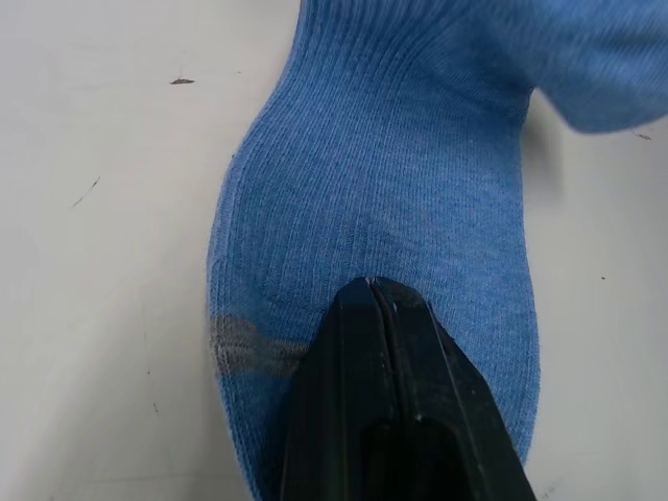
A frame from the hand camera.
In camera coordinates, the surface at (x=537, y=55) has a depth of 96 mm.
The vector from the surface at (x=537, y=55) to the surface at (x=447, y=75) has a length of 26 mm.
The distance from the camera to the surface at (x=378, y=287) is 85 mm.
